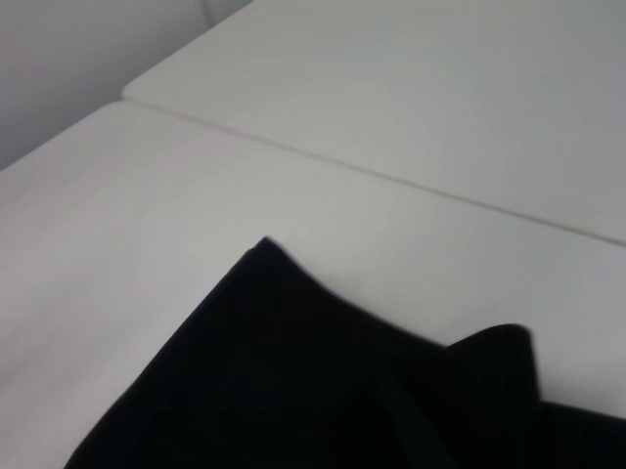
<question>Depth reading at the point at (306, 126)? No need to be exact.</question>
<answer>About 52 centimeters</answer>
<question>Depth reading at the point at (191, 50)? No need to be exact.</question>
<answer>About 72 centimeters</answer>
<question>Depth reading at the point at (370, 303)? No need to be exact.</question>
<answer>About 35 centimeters</answer>
<question>Depth reading at the point at (561, 113)? No need to be exact.</question>
<answer>About 44 centimeters</answer>
<question>Depth reading at the point at (559, 169)? No need to be exact.</question>
<answer>About 39 centimeters</answer>
<question>Depth reading at the point at (133, 379)? No need to be exact.</question>
<answer>About 35 centimeters</answer>
<question>What's the camera's distance to the point at (472, 146)? No need to be exact.</question>
<answer>About 43 centimeters</answer>
<question>how far is the point at (306, 126) from the point at (561, 113) in real life
No need to be exact.</question>
<answer>About 21 centimeters</answer>
